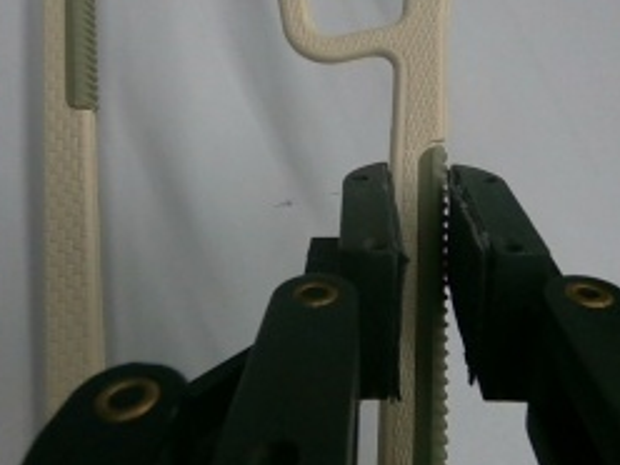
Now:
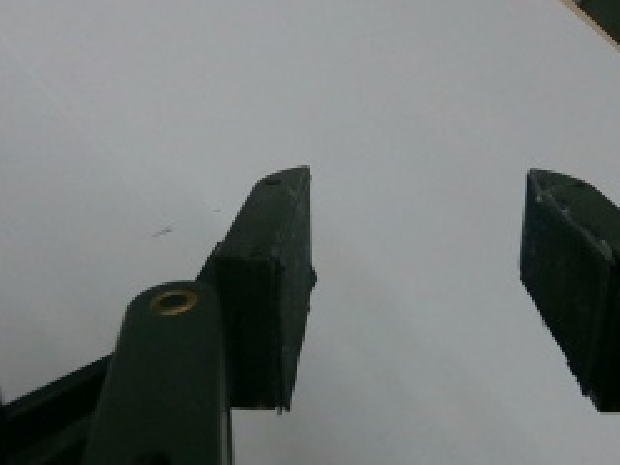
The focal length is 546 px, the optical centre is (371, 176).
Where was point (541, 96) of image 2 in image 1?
out of view
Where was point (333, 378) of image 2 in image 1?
hidden
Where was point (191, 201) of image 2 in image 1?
[312, 178]
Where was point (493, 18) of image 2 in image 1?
[604, 55]
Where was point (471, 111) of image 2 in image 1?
[568, 148]
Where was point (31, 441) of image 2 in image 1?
on the gripper
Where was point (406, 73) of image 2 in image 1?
[519, 93]
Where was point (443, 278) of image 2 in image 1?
hidden
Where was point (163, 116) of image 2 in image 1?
[302, 82]
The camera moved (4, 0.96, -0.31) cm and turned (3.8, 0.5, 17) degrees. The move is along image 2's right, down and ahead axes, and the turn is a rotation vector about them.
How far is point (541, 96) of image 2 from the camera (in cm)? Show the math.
In image 1: out of view, so can't triangulate
Estimated depth: about 32.7 cm
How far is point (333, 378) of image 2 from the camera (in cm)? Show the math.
In image 1: hidden, so can't triangulate
Estimated depth: about 16.1 cm
